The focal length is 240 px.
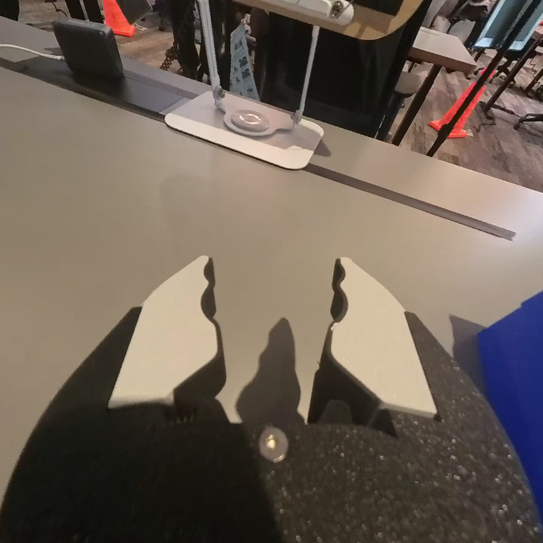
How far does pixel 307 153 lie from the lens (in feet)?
1.234

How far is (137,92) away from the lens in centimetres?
41.1

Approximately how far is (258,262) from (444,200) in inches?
12.52

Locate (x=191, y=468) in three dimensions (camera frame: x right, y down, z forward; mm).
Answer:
(-15, 37, 45)

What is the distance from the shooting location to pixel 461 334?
22.9 cm

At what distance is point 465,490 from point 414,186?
0.417 metres

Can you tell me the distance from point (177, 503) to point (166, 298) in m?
0.065

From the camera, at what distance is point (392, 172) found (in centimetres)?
39.1

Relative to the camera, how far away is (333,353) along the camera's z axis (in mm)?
72

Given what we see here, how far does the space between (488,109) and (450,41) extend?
8.632 feet

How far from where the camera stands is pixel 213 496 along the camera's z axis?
42mm

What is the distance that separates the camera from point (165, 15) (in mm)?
3227

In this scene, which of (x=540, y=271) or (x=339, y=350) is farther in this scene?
(x=540, y=271)

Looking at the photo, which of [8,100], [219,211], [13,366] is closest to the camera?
[13,366]

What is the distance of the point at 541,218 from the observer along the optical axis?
379mm

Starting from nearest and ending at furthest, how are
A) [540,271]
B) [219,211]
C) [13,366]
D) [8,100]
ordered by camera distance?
[13,366], [219,211], [540,271], [8,100]

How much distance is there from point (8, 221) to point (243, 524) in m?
0.313

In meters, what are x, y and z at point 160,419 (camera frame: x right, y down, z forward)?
(-0.027, 0.036, 0.059)

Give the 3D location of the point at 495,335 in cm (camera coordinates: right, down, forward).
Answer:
(19.5, 5.6, 20.9)

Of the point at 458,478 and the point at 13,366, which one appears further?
the point at 13,366

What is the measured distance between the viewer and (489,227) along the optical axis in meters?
0.341

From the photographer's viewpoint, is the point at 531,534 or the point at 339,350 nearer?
the point at 531,534

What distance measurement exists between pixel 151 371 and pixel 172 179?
0.283 meters
